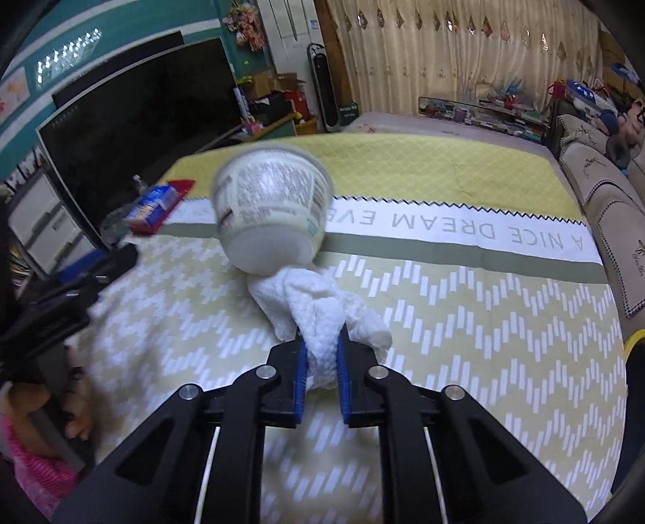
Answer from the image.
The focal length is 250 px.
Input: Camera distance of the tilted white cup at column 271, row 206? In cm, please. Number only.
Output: 14.2
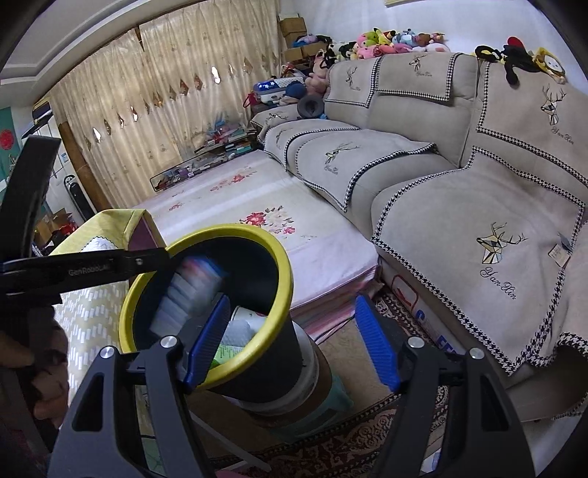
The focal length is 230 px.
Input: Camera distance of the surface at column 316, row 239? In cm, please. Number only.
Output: 100.5
